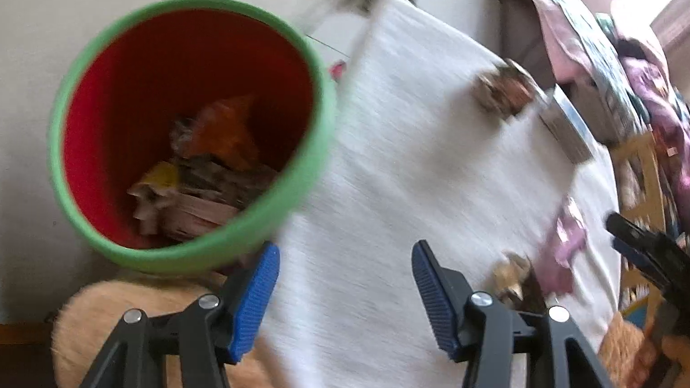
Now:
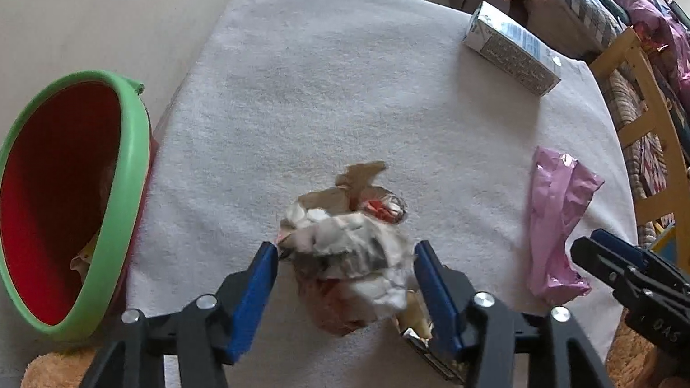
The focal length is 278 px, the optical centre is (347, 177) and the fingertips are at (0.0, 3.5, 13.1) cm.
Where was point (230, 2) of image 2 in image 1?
[378, 10]
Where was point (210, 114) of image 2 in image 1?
[380, 100]
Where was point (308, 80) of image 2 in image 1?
[446, 103]
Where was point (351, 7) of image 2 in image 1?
[472, 57]
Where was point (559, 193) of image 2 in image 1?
[571, 242]
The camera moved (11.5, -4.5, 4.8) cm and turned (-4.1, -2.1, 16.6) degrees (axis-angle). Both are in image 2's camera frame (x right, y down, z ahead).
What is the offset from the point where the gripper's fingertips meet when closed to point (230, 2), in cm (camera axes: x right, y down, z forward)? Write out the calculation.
Match in image 1: (378, 10)
Lens distortion: too large to triangulate
Depth by eye ~ 23.0 cm
Right of the camera ~ -12.3 cm
Down from the camera ~ -18.4 cm
From the fingertips = (right, down, depth) - fingertips = (-12.3, -18.4, 23.0) - (0.0, 3.5, 13.1) = (-12.3, -21.9, 9.9) cm
Would the fingertips close on that exact spot? no
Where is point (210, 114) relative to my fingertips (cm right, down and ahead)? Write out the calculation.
Match in image 1: (380, 100)
Lens distortion: too large to triangulate
Depth by eye ~ 18.4 cm
Right of the camera ~ -10.2 cm
Down from the camera ~ -4.7 cm
From the fingertips = (right, down, depth) - fingertips = (-10.2, -4.7, 18.4) - (0.0, 3.5, 13.1) = (-10.2, -8.2, 5.3) cm
Would the fingertips close on that exact spot? no
